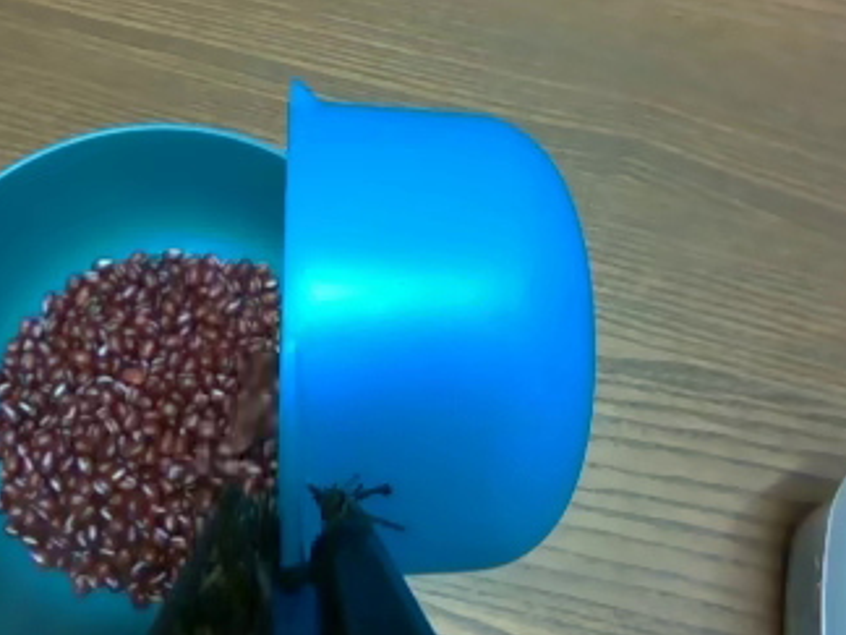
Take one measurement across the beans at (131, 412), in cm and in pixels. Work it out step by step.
Real size ≈ 11.8 cm
Endpoints: (128, 594), (135, 254)
Size in pixels = √((135 − 128)² + (594 − 254)²) = 340 px
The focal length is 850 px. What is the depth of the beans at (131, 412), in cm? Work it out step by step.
Depth = focal length × real size ÷ size in pixels = 850 × 11.8 ÷ 340 = 29.5 cm
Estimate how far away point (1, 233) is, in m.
0.282
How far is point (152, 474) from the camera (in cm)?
28.2
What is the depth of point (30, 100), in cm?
39.8
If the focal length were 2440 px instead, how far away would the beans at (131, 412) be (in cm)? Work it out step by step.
Depth = focal length × real size ÷ size in pixels = 2440 × 11.8 ÷ 340 = 84.7 cm
